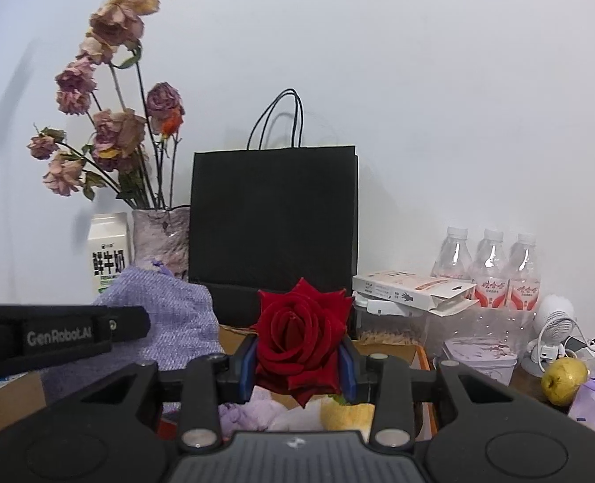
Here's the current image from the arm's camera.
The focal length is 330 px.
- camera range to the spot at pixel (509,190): 45cm.
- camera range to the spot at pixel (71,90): 37cm.
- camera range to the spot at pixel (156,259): 49cm.
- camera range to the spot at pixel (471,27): 43cm.
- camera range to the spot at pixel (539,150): 43cm.
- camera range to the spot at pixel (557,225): 43cm.
